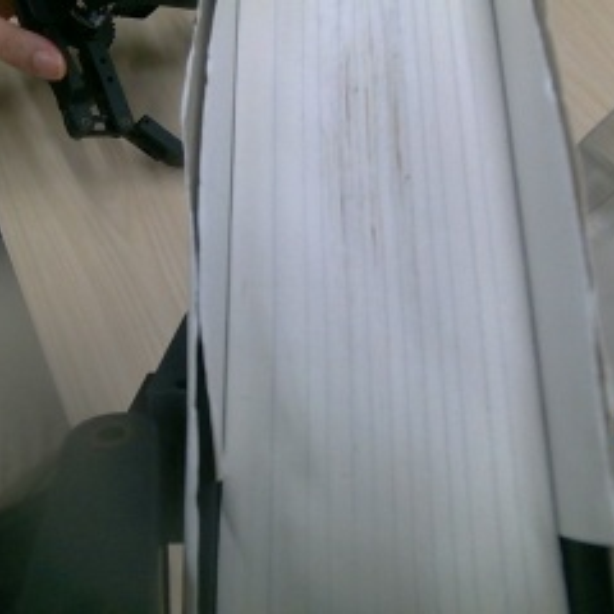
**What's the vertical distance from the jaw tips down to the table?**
The tips are 19.1cm up.

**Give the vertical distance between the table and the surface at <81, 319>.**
Its height is 0.0cm.

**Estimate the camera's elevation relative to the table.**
The camera is at 30.0cm.

